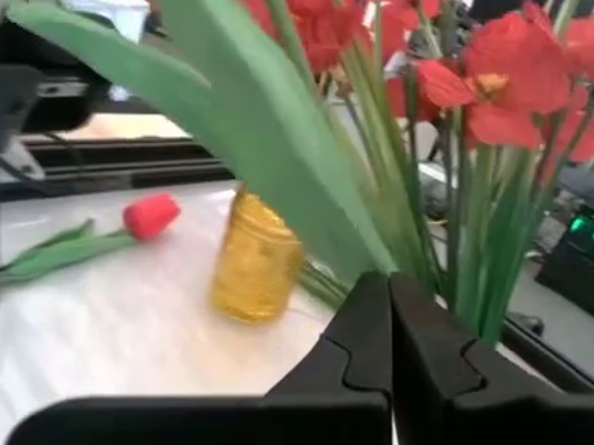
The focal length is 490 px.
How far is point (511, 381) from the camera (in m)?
0.06
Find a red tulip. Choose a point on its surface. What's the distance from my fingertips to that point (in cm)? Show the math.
Where the fingertips would meet: pixel (386, 296), depth ≈ 10.9 cm
Red tulip: pixel (149, 216), depth ≈ 40.5 cm
Ahead = object depth - fingertip depth = 40.5 - 10.9 = 29.6 cm
Right of the fingertips ≈ -16.8 cm
Down from the fingertips ≈ -1.6 cm
Distance = √(ahead² + right² + down²) = √(29.6² + (-16.8)² + (-1.6)²) = 34.1 cm
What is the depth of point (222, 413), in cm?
3.3
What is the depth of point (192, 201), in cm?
49.7
